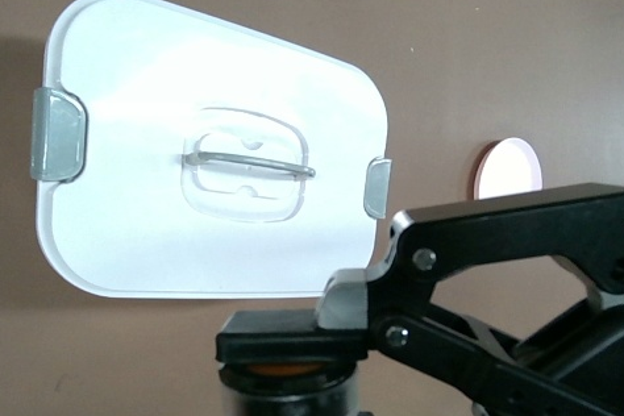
For my lab report, what is the width of the box?
A) 3.2 inches B) 12.8 inches C) 1.6 inches D) 6.4 inches
B
Which is nearer to us in this shot, the orange switch or the box?
A) the orange switch B) the box
A
